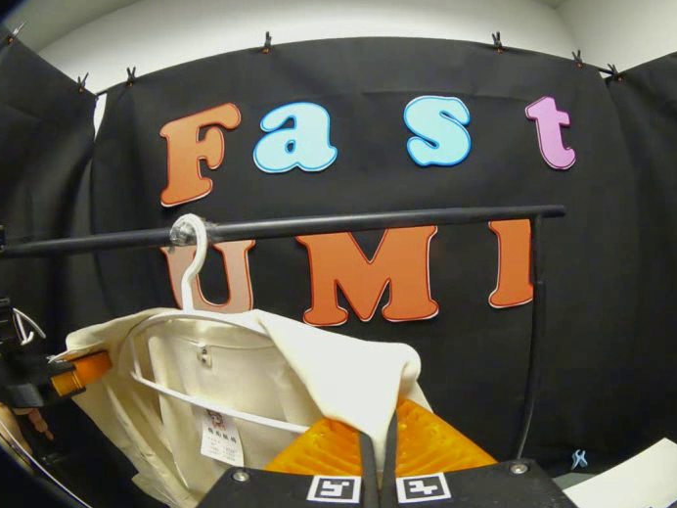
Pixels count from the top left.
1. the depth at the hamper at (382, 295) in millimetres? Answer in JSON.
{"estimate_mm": null}
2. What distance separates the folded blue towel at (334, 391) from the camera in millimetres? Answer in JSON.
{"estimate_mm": null}
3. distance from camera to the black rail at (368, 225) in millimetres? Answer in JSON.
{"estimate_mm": 308}
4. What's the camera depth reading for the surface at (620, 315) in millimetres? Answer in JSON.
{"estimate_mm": 776}
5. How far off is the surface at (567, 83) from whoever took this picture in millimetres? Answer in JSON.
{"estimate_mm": 774}
